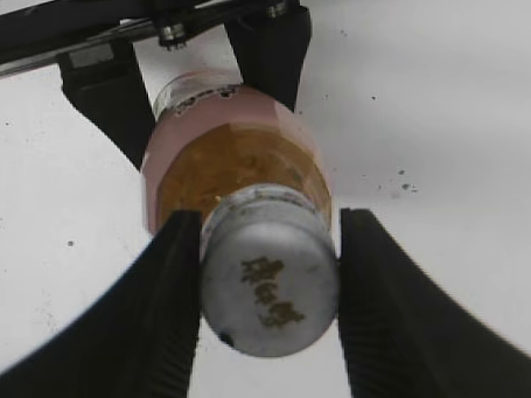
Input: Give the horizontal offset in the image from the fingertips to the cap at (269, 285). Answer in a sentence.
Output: That's 1mm to the left.
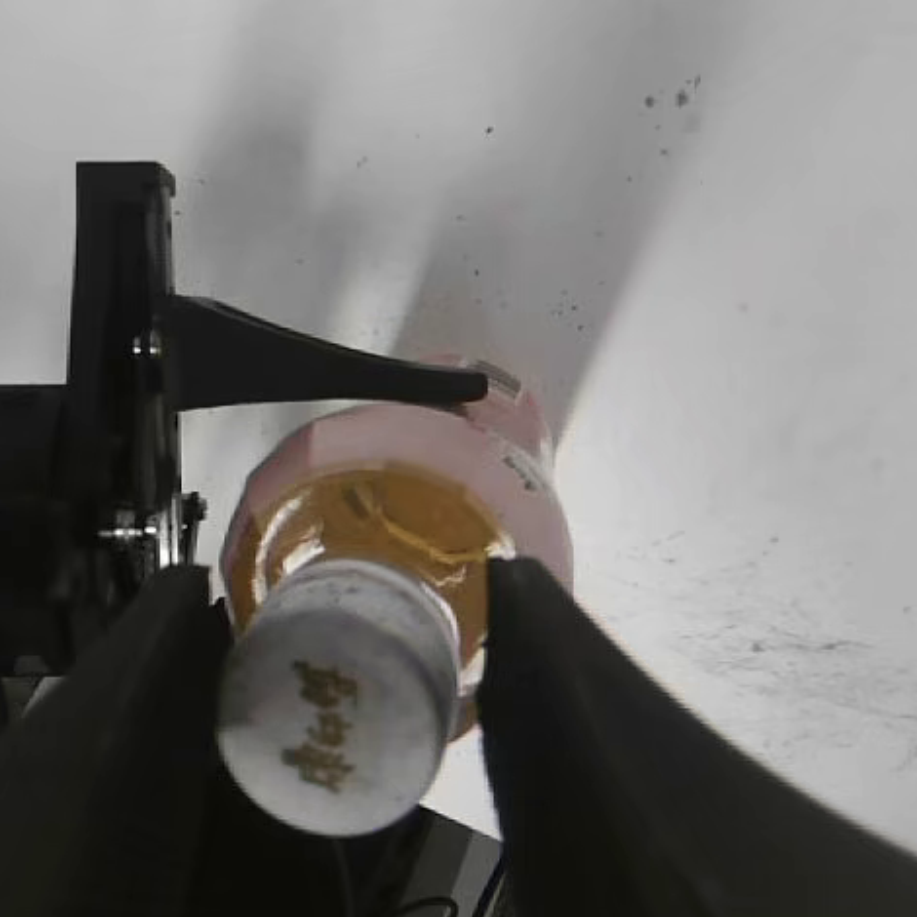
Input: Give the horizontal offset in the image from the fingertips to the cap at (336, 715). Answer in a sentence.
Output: That's 2mm to the left.
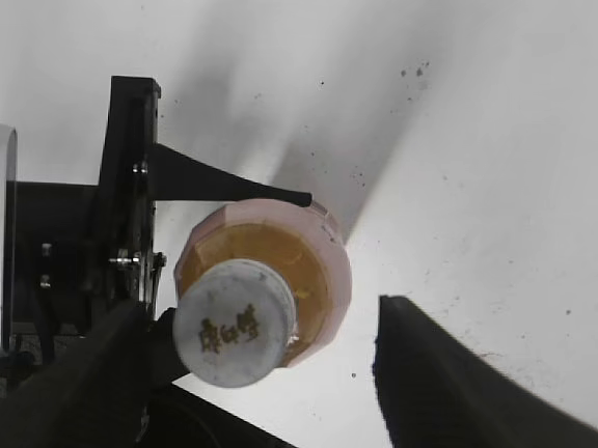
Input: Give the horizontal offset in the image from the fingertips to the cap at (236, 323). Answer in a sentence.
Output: That's 6mm to the left.
